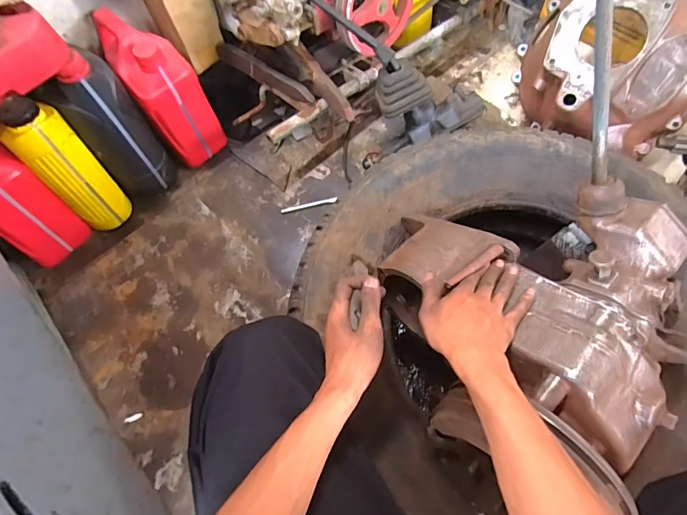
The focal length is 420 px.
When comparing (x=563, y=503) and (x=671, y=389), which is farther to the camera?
(x=671, y=389)

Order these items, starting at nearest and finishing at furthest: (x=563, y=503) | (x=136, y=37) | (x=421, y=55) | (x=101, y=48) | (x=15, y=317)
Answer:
1. (x=563, y=503)
2. (x=15, y=317)
3. (x=136, y=37)
4. (x=101, y=48)
5. (x=421, y=55)

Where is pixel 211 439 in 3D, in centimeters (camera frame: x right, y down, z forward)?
(-14.4, 20.0, 48.2)

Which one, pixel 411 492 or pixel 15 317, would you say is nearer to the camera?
pixel 411 492

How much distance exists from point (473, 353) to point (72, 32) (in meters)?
0.90

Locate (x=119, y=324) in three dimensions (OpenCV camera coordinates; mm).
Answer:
(-423, 127, 843)

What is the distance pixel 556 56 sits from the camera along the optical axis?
29.86 inches

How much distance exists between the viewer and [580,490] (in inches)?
11.40

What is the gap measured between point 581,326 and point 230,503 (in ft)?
1.28

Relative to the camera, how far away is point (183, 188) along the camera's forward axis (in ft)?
3.15

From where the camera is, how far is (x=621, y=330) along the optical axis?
44.9cm

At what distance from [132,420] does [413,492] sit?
0.50 metres

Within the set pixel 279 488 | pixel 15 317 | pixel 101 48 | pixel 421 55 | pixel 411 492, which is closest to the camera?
pixel 279 488

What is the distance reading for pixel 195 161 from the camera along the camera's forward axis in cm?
96.0

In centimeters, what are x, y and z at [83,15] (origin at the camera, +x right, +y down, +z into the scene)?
(-47.2, -44.3, 80.0)

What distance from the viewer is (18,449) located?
41.6 cm

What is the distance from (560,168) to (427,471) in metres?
0.52

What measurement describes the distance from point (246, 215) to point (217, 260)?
11.5 centimetres

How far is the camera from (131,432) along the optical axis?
0.75 m

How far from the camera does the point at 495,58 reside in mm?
1057

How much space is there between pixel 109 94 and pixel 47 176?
18.0 centimetres

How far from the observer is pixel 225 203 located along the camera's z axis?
93.1cm

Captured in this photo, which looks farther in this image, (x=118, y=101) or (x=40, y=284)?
(x=40, y=284)
